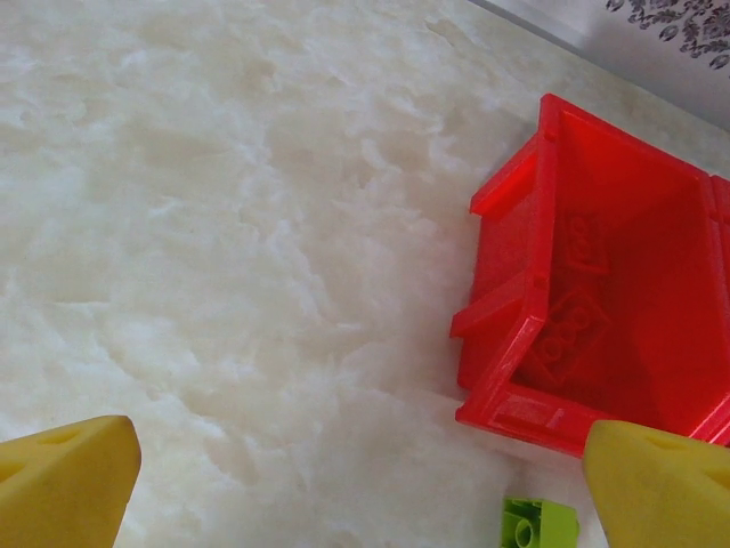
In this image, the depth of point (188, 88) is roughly 27.4cm.
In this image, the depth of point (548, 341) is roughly 25.4cm.
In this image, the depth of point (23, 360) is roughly 19.3cm.
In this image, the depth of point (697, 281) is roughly 24.3cm.
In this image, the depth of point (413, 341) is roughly 25.5cm.
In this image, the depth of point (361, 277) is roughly 26.0cm.
